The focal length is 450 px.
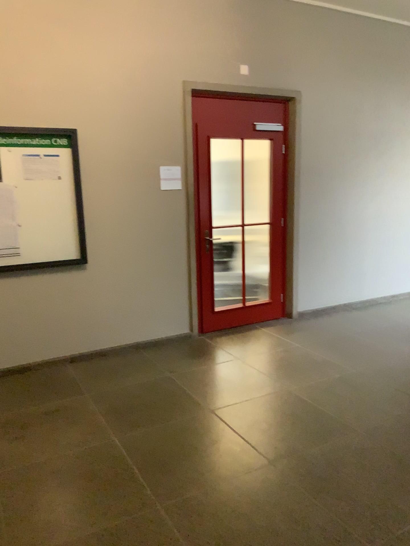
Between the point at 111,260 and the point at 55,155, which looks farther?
the point at 111,260

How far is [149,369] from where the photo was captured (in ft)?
12.5

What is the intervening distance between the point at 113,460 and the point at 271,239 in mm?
3054

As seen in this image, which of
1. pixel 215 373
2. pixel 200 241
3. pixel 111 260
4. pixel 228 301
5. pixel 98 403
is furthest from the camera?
pixel 228 301

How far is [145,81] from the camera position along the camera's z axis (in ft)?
13.1

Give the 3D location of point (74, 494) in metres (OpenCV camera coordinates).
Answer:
(-0.65, 1.14, 2.27)

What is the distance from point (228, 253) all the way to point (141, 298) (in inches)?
42.6

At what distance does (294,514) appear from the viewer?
2105 mm

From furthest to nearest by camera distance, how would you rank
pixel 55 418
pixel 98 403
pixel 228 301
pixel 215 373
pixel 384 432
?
pixel 228 301 > pixel 215 373 > pixel 98 403 > pixel 55 418 > pixel 384 432

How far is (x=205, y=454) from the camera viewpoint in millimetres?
2586

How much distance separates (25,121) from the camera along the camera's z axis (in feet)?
11.8

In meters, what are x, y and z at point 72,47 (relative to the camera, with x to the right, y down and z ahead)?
(-1.07, -1.79, 3.66)

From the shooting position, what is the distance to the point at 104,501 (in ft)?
7.29

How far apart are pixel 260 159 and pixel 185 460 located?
324 centimetres

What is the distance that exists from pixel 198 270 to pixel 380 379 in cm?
194

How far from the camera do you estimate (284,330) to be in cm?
476

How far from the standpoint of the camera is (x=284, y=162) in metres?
4.89

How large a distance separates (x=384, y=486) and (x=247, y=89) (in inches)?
144

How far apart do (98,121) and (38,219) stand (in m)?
0.98

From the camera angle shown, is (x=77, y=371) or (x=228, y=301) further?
(x=228, y=301)

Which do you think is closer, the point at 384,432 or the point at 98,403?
the point at 384,432

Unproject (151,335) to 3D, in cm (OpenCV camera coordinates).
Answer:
(-51, 66, 439)

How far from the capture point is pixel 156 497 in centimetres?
224
